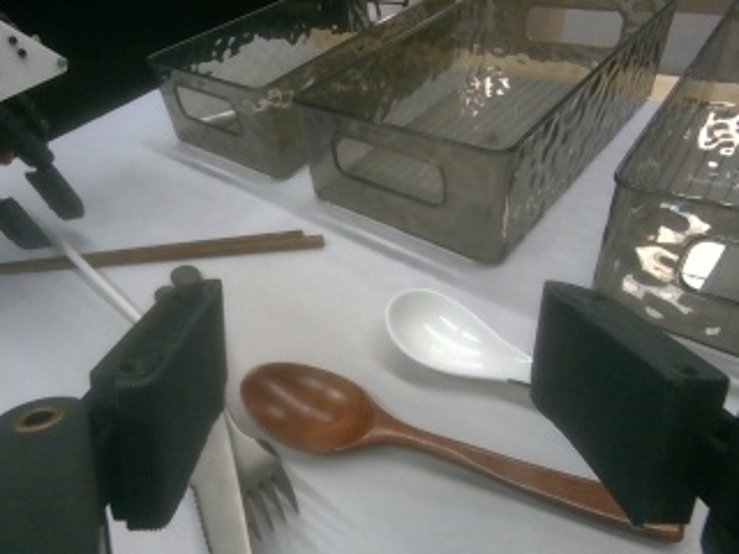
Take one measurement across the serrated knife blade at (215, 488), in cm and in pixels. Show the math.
Actual size ≈ 1.9 cm
Edge pixels: (194, 493), (239, 483)
Apparent size = √((239 − 194)² + (493 − 483)²) = 46 px
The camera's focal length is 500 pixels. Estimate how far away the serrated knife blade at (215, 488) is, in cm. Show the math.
Distance from the camera = focal length × actual size / apparent size = 500 × 1.9 / 46 = 20.7 cm
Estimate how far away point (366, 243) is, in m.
0.328
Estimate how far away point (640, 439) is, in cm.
7.3
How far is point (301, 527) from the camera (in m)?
0.203
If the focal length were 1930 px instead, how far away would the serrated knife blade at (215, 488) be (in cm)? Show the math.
Distance from the camera = focal length × actual size / apparent size = 1930 × 1.9 / 46 = 79.7 cm
